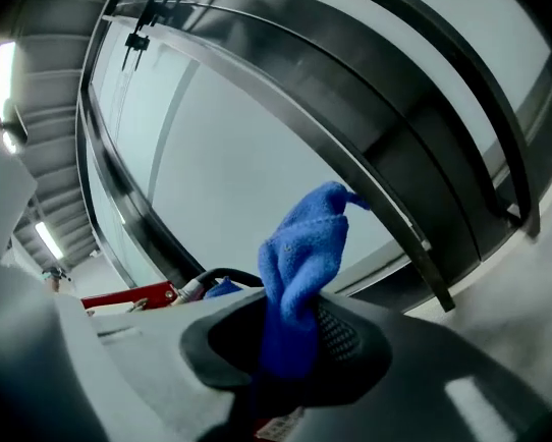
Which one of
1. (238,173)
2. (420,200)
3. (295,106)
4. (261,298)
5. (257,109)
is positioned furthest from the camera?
(238,173)

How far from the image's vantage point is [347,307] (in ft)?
0.24

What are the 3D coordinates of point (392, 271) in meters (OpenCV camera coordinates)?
(0.246, 0.111, 0.269)

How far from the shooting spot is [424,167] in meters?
0.18

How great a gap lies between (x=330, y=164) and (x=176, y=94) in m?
0.46

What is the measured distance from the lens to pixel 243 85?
171 mm

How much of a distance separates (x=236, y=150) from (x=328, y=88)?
215 millimetres

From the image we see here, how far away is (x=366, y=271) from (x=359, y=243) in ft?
0.26

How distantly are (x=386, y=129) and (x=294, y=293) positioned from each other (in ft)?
0.89

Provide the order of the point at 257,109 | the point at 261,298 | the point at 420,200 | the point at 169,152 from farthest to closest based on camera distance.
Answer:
the point at 169,152, the point at 257,109, the point at 420,200, the point at 261,298

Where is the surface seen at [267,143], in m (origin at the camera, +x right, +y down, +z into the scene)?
(-0.019, -0.151, 0.277)

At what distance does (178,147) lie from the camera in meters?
0.37

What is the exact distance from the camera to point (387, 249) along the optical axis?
0.27m

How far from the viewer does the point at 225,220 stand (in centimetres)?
40.2

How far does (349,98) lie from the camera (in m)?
0.19

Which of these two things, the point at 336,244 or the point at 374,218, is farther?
the point at 374,218

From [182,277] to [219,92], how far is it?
2.180 ft

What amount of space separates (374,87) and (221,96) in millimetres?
302

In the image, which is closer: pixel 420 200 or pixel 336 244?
pixel 336 244

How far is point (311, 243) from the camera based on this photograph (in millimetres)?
94

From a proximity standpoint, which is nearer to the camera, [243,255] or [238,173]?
[238,173]

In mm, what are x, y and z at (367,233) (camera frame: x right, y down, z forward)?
(180, 27, 274)

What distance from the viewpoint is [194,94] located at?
29.1 cm
